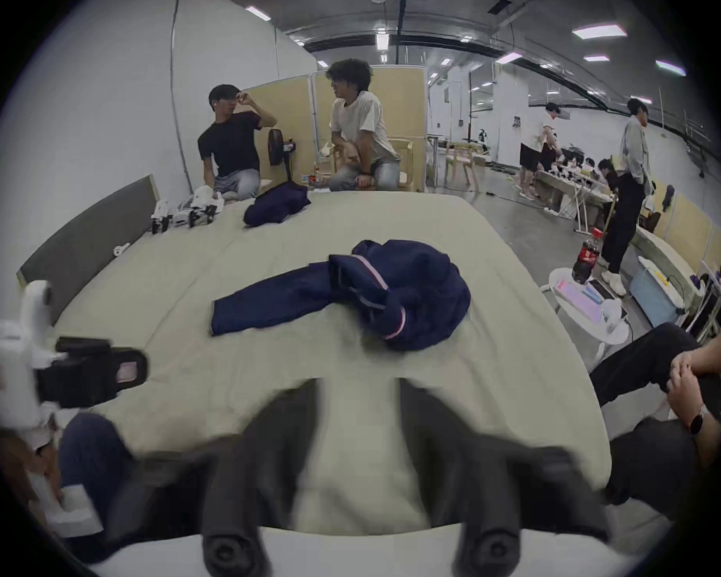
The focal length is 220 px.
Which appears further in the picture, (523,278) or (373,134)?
(373,134)

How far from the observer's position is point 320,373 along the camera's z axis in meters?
0.294

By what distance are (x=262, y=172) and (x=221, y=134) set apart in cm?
68.8

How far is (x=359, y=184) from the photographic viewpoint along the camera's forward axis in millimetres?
1328

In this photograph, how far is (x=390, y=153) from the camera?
4.209 feet

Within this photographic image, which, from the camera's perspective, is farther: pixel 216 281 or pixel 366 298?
pixel 216 281

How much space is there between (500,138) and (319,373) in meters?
8.013

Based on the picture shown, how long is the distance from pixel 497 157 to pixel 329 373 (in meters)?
8.007

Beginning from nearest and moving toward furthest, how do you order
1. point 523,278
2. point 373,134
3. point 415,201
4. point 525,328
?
point 525,328 → point 523,278 → point 415,201 → point 373,134

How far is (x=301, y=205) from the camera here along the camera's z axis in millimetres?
814

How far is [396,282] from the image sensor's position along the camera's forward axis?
29.8 centimetres

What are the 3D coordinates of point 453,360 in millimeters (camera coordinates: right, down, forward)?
(137, 105, 298)

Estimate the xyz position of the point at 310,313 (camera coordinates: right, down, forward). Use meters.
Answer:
(-0.089, 0.045, 0.386)

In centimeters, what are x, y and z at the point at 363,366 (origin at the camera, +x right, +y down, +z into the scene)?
(0.5, 11.0, 30.0)

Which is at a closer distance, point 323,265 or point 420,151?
point 323,265

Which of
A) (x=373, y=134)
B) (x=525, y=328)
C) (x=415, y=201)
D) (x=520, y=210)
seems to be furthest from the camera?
(x=520, y=210)

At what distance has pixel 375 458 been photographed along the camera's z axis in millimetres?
201

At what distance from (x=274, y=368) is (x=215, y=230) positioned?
2.511 feet

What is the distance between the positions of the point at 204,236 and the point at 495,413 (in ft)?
3.424

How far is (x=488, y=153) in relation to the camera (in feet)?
18.442

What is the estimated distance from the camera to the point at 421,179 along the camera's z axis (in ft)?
6.030

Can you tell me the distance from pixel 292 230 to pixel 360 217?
0.766 ft

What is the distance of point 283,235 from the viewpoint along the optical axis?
2.160 feet
